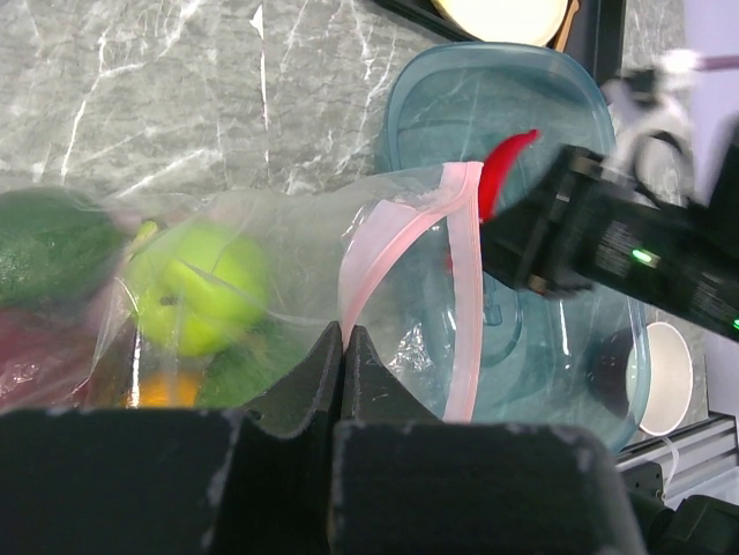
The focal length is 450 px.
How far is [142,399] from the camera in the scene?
0.847 feet

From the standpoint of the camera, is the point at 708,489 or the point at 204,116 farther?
the point at 708,489

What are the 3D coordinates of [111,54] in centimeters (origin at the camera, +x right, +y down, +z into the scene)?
(-17.3, -15.2, 30.1)

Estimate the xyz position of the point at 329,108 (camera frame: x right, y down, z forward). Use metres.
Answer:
(-0.032, -0.142, 0.373)

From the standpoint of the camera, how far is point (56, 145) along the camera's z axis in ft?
0.94

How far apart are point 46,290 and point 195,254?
0.09 meters

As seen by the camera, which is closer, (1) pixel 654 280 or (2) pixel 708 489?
(1) pixel 654 280

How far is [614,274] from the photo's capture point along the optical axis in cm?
27.6

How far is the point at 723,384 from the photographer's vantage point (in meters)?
0.65

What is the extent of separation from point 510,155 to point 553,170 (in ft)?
0.31

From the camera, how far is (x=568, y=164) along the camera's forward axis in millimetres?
281

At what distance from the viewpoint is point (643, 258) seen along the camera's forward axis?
0.855 feet

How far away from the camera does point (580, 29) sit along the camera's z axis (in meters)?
0.52

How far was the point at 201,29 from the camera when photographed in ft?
1.08

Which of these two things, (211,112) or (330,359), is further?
(211,112)

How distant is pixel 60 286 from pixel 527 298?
0.40 meters

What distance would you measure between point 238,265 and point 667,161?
27.9cm

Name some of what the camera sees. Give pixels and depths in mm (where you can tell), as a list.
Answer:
- food (196, 286): 264 mm
- zipper (461, 288)
